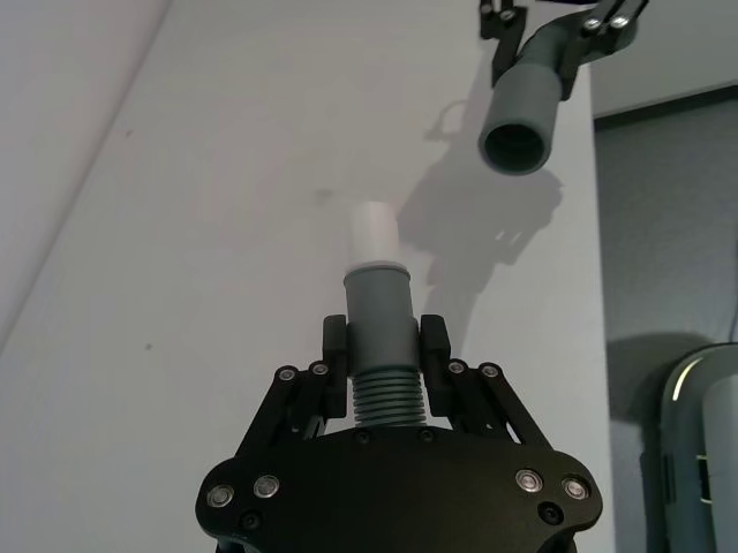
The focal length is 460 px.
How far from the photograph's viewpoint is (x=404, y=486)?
4.13 inches

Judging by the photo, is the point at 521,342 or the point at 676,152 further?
the point at 676,152

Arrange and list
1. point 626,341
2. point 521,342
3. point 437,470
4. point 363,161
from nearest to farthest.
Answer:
1. point 437,470
2. point 521,342
3. point 363,161
4. point 626,341

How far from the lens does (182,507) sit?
29.3 cm

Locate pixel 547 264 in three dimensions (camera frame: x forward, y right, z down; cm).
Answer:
(26.6, 10.5, -0.8)

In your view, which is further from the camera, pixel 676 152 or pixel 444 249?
pixel 676 152

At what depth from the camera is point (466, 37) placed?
0.357 metres

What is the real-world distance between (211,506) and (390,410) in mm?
71

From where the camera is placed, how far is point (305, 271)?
1.070ft

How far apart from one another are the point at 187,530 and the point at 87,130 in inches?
17.63

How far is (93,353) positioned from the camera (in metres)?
0.375

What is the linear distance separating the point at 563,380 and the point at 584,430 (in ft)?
0.086

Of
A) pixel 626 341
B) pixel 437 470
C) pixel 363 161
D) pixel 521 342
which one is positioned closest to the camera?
pixel 437 470

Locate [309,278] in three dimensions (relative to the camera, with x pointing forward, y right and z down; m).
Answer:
(0.322, -0.041, 0.000)

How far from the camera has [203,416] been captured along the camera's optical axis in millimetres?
312

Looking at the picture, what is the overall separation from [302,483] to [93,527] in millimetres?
298

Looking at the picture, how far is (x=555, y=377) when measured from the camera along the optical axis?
0.795 ft

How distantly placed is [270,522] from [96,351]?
34.7 cm

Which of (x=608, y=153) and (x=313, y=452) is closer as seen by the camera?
(x=313, y=452)

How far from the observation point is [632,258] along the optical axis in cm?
85.5

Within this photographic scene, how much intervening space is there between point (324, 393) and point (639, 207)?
3.086 feet

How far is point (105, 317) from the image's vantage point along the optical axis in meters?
0.386

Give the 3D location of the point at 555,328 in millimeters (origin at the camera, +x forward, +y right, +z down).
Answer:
(252, 104, 28)
